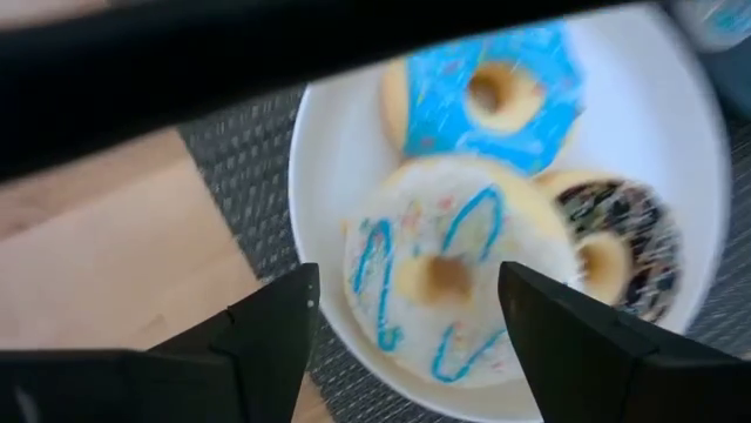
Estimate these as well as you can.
- Where's the white plate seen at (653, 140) relative to the claw, left or right?
- Right
- Say how far the tool tip is from the blue donut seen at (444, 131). I need it in inches. Roughly is fine.
- ~2 inches
- Looking at the wrist camera feed, what's the up/down separation between the white plate and the gripper's pointing line, in inches? Roughly is fine.
- 1 inch up
- How far in front of the end effector tip, along its axis, is the white plate, in inches? Roughly is fine.
- ~3 inches
